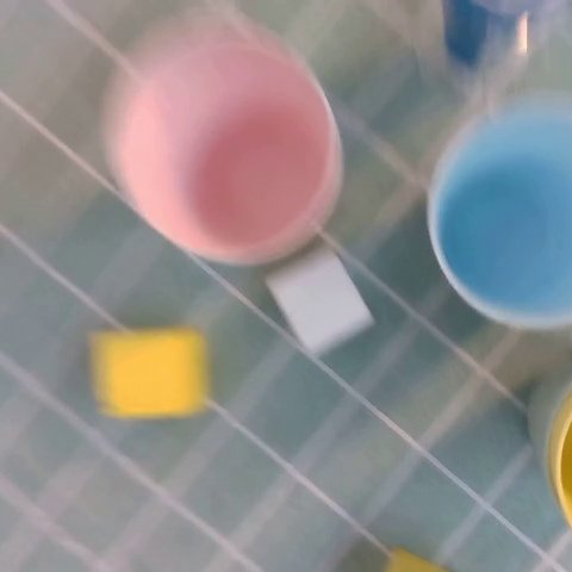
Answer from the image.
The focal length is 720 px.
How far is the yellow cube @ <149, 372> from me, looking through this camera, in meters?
around 0.314 m
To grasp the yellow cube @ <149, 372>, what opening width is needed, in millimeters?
around 37 mm
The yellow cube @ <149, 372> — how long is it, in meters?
around 0.052 m
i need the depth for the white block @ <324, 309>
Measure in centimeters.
around 31.7 cm
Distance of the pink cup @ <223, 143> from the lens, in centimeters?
around 34.4 cm
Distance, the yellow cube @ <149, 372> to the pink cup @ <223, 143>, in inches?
around 4.4 in
